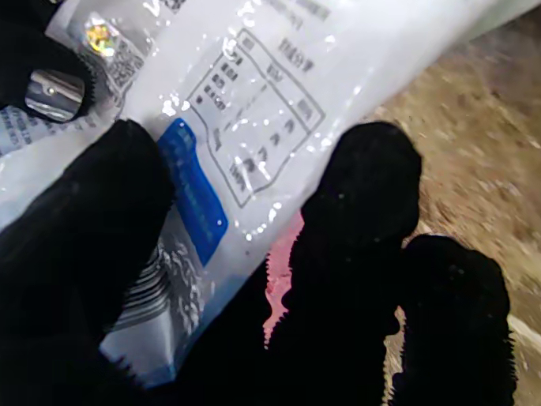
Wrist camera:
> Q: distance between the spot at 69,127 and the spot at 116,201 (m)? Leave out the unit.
0.055
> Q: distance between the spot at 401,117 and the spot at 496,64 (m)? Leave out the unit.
0.045
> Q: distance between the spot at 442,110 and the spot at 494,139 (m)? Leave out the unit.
0.020
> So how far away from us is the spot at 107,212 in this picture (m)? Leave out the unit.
0.071
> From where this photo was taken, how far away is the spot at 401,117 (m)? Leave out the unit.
0.166
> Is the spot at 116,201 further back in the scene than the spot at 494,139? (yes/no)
No.
